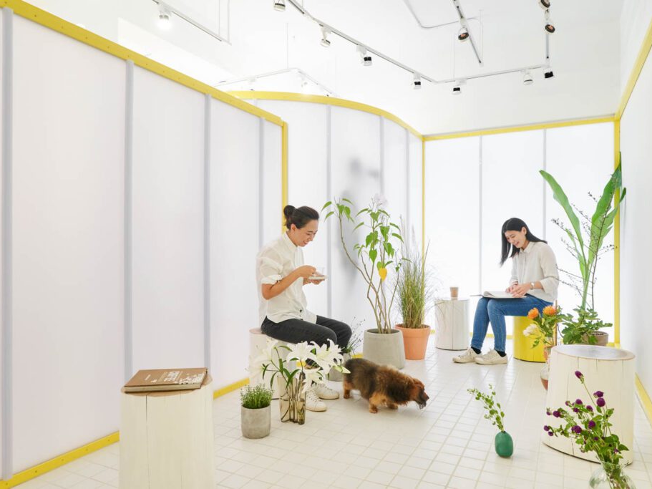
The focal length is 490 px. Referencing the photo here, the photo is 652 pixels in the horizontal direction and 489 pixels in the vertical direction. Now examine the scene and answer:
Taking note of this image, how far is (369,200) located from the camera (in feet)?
15.8

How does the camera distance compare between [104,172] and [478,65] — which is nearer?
[104,172]

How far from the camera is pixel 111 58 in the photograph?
2.64m

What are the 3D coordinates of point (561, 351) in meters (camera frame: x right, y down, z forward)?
(1.19, 0.54, 2.53)

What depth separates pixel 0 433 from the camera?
2.09m

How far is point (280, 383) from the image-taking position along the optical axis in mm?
3085

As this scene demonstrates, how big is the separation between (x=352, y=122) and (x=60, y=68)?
2.79 metres

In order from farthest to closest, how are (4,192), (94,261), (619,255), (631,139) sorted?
1. (619,255)
2. (631,139)
3. (94,261)
4. (4,192)

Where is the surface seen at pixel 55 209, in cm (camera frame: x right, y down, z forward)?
(-129, -17, 232)

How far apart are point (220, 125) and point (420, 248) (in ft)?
11.4

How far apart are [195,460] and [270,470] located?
22.1 inches

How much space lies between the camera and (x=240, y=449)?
2.55m

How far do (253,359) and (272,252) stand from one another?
2.35 feet

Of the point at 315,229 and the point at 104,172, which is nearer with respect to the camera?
the point at 104,172

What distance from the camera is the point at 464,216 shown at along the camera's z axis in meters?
6.10

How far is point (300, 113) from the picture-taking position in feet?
14.3

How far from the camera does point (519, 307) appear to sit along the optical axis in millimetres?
4390

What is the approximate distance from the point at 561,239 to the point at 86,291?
4.66 metres

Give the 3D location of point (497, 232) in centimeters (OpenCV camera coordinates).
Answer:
(203, -14, 592)

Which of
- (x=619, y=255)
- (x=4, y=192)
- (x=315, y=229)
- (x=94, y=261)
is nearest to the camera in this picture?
(x=4, y=192)

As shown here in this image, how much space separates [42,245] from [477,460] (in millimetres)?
2321

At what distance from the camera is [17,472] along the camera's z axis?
7.08ft
